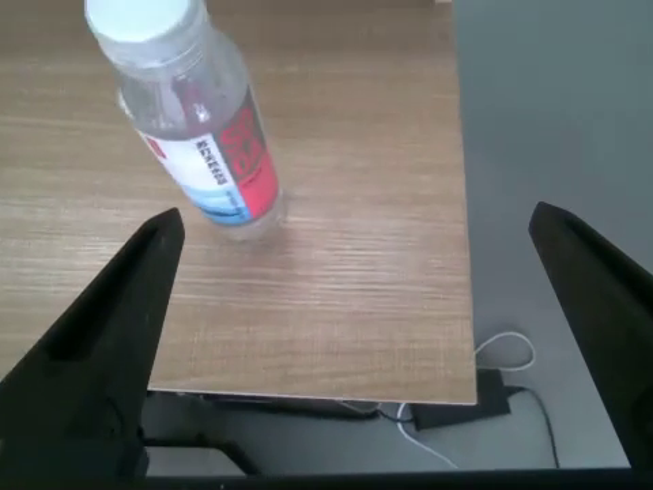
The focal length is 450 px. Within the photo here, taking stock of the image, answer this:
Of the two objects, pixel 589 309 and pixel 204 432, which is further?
pixel 204 432

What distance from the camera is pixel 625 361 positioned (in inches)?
3.27

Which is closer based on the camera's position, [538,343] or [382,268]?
[382,268]

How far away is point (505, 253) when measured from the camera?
1090 millimetres

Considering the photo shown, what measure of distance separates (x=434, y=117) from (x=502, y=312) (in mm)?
790

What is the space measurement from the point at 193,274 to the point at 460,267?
195mm

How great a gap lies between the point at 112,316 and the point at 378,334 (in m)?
0.248

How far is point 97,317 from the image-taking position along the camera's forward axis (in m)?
0.083

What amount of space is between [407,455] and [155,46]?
0.982 metres

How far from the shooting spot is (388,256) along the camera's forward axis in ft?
1.084

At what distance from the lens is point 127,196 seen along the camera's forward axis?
0.345 metres

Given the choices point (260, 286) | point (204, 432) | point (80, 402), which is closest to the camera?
point (80, 402)

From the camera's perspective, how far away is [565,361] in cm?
101.2

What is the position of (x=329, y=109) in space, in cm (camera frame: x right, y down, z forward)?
(0.3, -11.2, 36.8)

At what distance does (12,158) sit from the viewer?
0.357 metres

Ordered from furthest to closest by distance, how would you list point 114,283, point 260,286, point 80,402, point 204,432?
point 204,432, point 260,286, point 114,283, point 80,402

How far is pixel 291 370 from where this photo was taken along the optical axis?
1.002 ft

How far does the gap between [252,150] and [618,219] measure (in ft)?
3.771

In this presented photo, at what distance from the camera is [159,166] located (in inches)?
13.88

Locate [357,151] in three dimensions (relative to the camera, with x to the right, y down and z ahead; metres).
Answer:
(0.025, -0.074, 0.356)

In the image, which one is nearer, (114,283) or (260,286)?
(114,283)

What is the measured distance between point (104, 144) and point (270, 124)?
136mm

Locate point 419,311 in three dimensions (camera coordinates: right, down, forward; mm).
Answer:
(66, 47, 319)
